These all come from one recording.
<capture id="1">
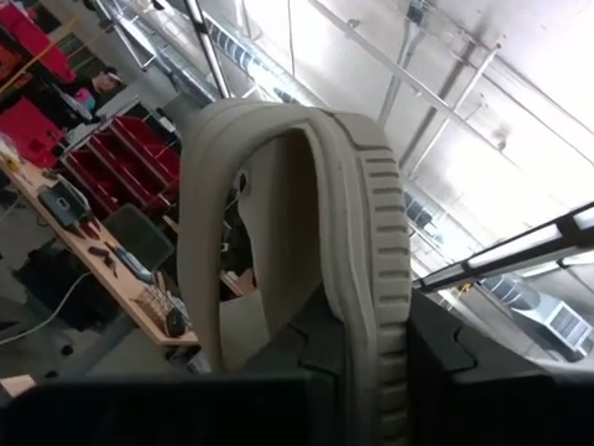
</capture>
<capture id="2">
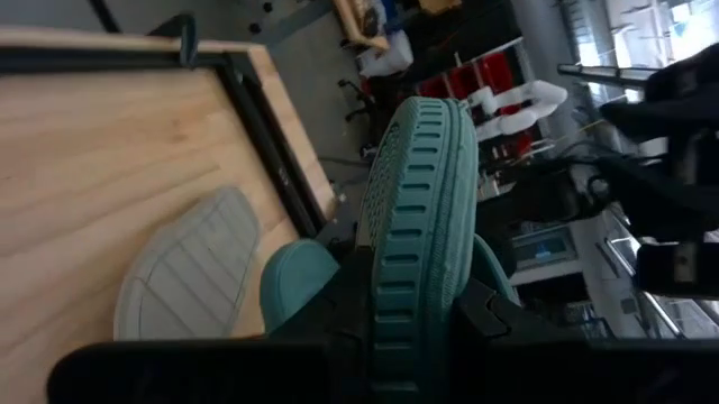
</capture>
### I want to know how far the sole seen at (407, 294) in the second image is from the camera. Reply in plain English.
Looking through the camera, the sole seen at (407, 294) in the second image is about 7 cm away.

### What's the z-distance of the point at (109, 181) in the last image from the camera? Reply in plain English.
The distance from the camera to the point at (109, 181) in the last image is 34 cm.

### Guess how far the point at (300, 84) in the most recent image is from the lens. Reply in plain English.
The range from the camera to the point at (300, 84) in the most recent image is 285 cm.

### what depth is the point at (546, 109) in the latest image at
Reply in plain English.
From the look of it, the point at (546, 109) in the latest image is 207 cm from the camera.

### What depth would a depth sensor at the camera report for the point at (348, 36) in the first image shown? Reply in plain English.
The camera sees the point at (348, 36) in the first image shown at a depth of 337 cm.

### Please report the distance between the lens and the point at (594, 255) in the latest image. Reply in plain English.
The estimated depth of the point at (594, 255) in the latest image from the camera is 494 cm.

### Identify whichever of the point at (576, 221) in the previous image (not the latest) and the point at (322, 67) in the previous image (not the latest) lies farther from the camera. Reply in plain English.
Out of the point at (576, 221) in the previous image (not the latest) and the point at (322, 67) in the previous image (not the latest), the one further from the camera is the point at (322, 67) in the previous image (not the latest).

